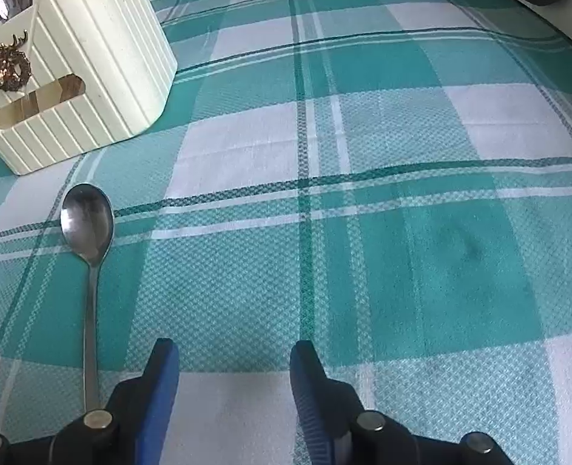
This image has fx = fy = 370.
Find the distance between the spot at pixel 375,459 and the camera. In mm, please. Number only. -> 65
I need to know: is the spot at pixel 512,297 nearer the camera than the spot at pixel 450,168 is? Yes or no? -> Yes
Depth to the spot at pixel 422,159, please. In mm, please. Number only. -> 187
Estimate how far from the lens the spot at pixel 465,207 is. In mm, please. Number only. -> 163
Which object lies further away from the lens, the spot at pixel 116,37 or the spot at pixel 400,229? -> spot at pixel 116,37
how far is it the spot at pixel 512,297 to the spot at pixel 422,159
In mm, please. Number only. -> 86
